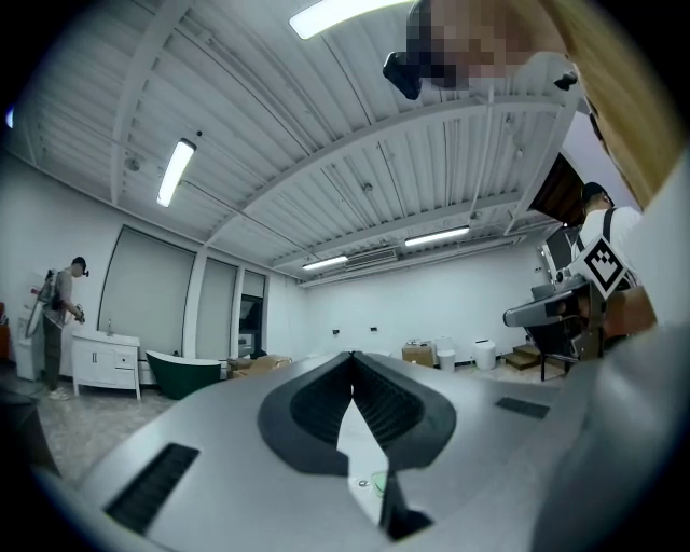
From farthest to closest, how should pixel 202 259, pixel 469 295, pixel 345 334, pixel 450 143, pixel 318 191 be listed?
1. pixel 345 334
2. pixel 469 295
3. pixel 202 259
4. pixel 318 191
5. pixel 450 143

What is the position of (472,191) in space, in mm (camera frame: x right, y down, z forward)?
(1943, -1319, 2021)

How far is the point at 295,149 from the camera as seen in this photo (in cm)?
143.4

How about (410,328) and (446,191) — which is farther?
(410,328)

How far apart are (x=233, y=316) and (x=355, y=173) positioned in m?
3.667

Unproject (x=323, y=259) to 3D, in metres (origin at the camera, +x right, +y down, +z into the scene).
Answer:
(-0.571, -0.362, 3.665)

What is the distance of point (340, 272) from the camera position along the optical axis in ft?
15.230

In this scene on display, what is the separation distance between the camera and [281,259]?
153.01 inches

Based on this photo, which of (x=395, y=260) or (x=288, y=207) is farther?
(x=395, y=260)

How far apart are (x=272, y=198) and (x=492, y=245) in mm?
4402

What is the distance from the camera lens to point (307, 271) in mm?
4834

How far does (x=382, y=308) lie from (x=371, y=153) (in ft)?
11.155

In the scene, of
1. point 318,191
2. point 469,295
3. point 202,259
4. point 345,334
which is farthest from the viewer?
point 345,334

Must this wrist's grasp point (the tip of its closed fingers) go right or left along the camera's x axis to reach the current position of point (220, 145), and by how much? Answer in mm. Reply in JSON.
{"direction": "left", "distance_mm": 1373}

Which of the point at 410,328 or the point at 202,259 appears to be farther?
the point at 410,328

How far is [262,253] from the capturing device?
3.648 metres

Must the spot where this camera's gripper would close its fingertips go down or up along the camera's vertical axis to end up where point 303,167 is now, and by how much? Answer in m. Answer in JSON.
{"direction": "up", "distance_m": 1.191}

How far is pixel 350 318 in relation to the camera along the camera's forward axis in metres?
4.371

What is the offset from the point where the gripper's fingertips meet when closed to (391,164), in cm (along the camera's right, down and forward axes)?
(51.2, -140.0, 160.6)

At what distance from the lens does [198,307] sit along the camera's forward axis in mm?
2507

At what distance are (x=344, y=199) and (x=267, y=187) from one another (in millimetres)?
1065

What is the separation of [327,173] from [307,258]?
2147 mm

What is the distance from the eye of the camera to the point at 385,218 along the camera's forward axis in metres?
2.717

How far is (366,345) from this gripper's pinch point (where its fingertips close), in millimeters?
4302

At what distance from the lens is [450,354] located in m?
2.707

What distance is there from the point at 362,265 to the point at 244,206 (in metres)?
2.805

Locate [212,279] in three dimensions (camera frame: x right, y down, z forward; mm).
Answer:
(-2910, 101, 2881)
